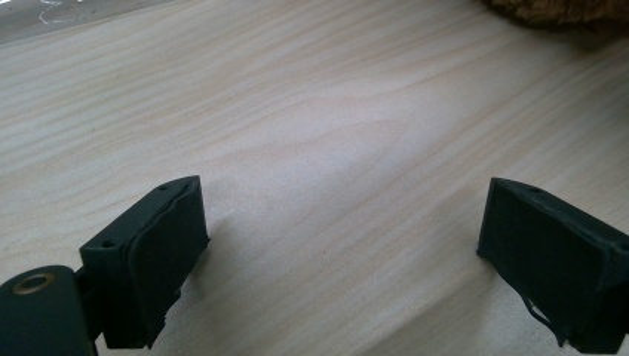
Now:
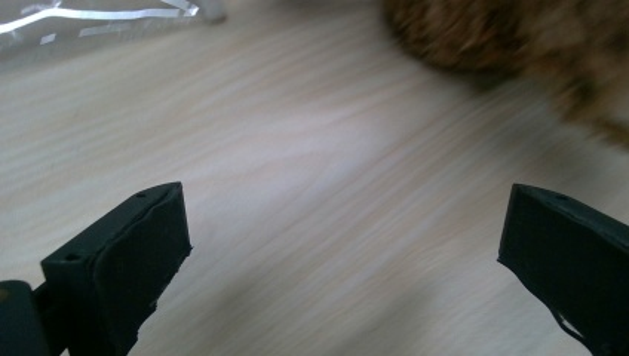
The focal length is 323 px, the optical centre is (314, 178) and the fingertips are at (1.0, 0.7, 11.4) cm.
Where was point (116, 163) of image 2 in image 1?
[161, 128]
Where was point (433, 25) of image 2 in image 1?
out of view
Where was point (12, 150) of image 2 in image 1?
[53, 112]
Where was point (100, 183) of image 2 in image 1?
[144, 149]
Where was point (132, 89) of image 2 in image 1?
[179, 49]
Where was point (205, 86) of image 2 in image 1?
[259, 46]
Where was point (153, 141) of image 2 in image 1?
[201, 105]
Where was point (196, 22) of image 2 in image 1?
out of view
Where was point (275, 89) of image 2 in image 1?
[338, 49]
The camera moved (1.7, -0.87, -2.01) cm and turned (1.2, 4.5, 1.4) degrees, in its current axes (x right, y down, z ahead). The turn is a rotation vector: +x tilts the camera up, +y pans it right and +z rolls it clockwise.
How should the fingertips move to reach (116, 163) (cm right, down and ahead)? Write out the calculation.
Match in image 1: (161, 128)
Lens distortion: small
Corrected for the turn = (161, 128) rotated by (-1.2, -4.5, -1.4) degrees = (128, 137)
Parallax in y = 137 − 163 = -26 px
Pixels from centre = 137 − 178 = -41 px
Depth = (focal length × move down − pixels from centre × move ahead) / parallax = (323 × (-0.87) − (-41) × (-2.01)) / (-26) = (-281.01 − 82.41) / (-26) = -363.42 / (-26) = 14.0 cm
Right of the camera = (x − centre x) × depth / focal length = (116 − 314) × 14.0 / 323 = -8.6 cm
Down from the camera = (y − centre y) × depth / focal length = (163 − 178) × 14.0 / 323 = -0.7 cm
From the fingertips = (right, down, depth) − fingertips = (-8.6, -0.7, 14.0) − (1.0, 0.7, 11.4) = (-9.6, -1.4, 2.6) cm
Between the fingers? no
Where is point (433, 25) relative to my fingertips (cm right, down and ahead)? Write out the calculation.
Match in image 1: out of view, so can't triangulate
Depth by eye ≈ 16.0 cm
Right of the camera = (x − centre x) × depth / focal length = (433 − 314) × 16.0 / 323 = 5.9 cm
Down from the camera = (y − centre y) × depth / focal length = (25 − 178) × 16.0 / 323 = -7.6 cm
From the fingertips = (right, down, depth) − fingertips = (5.9, -7.6, 16.0) − (1.0, 0.7, 11.4) = (4.9, -8.3, 4.6) cm
Between the fingers? no
